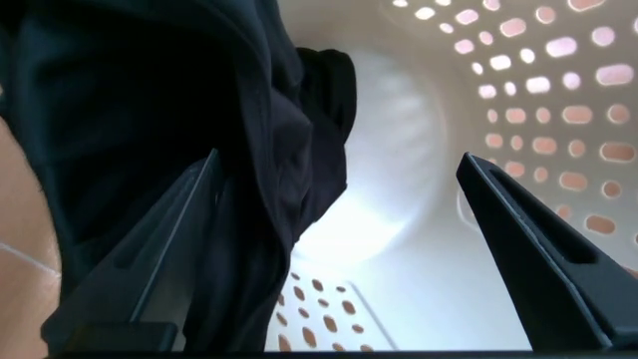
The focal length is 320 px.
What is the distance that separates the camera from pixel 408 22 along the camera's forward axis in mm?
376

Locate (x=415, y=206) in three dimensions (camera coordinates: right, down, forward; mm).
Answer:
(135, 38, 451)

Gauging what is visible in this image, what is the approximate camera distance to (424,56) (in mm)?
395

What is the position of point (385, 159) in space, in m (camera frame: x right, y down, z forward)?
(0.090, -0.028, 0.433)

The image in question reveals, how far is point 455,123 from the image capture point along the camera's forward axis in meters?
0.413

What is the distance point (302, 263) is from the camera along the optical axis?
0.401 m

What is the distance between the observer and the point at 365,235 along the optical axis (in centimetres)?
44.8

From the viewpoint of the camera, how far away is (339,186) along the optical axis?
1.349 feet

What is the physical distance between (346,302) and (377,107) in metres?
0.240

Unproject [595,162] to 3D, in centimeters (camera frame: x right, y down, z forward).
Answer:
(24.8, -1.6, 28.7)

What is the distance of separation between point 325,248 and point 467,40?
0.987ft

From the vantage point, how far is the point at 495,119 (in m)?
0.378

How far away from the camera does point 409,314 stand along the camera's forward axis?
0.352 m

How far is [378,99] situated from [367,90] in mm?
18

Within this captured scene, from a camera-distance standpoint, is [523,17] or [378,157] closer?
[523,17]

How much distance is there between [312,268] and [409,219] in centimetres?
15.3

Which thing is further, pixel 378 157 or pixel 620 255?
pixel 378 157

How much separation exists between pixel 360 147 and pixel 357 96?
2.56 inches

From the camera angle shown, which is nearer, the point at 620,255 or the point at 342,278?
the point at 620,255

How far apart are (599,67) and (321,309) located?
33.9 cm

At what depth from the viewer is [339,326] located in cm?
32.4
